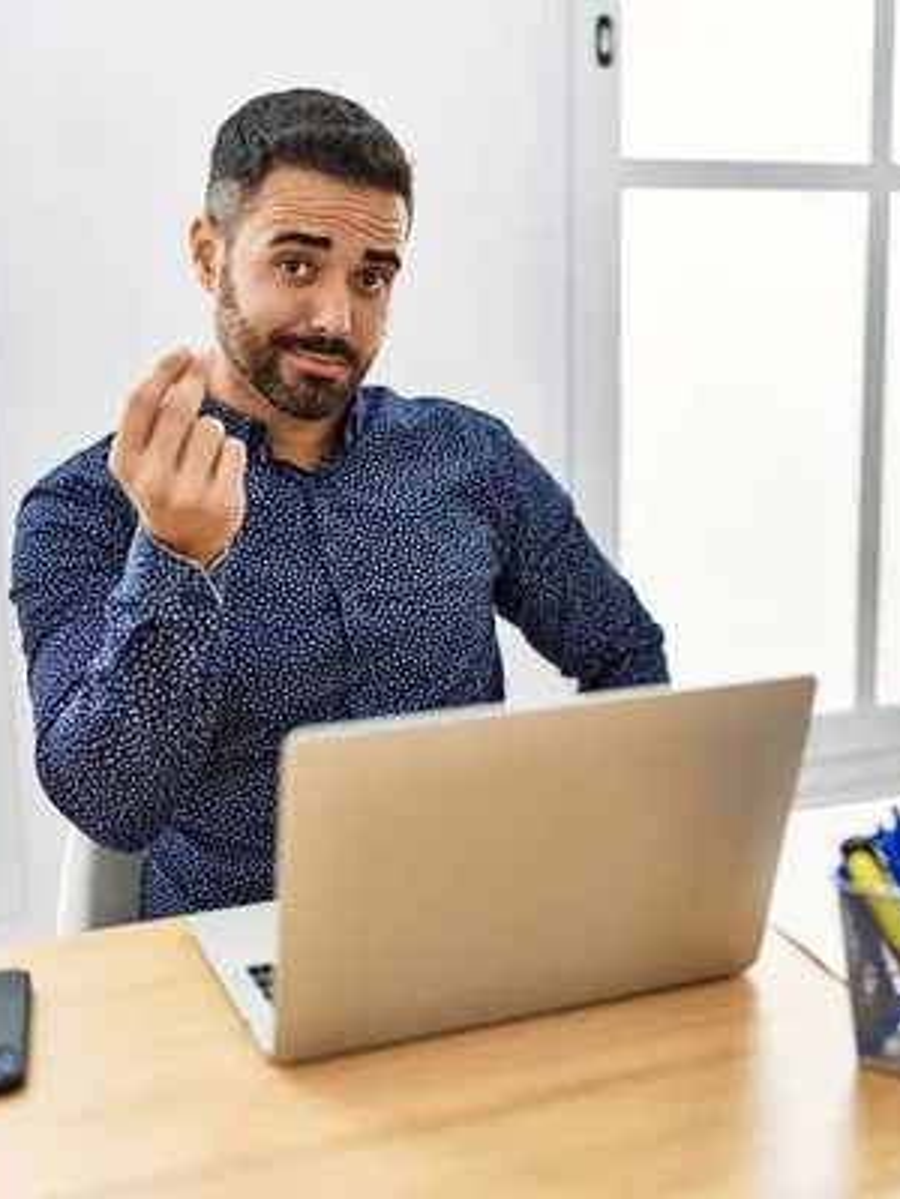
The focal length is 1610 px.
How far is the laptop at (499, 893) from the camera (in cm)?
89.7
